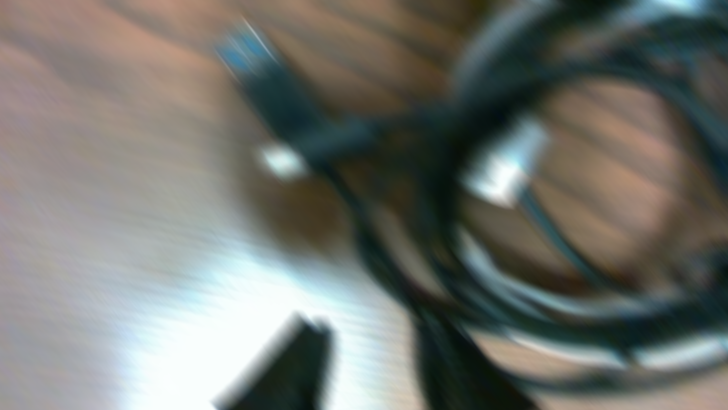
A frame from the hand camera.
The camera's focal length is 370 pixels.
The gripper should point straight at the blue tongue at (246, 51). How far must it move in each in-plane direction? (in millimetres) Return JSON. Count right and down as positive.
{"right_mm": -33, "down_mm": -66}
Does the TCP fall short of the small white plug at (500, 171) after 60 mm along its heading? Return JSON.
{"value": false}
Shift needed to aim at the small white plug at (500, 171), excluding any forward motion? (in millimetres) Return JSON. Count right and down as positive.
{"right_mm": 41, "down_mm": -33}
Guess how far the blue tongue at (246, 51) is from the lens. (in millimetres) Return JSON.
{"value_mm": 104}
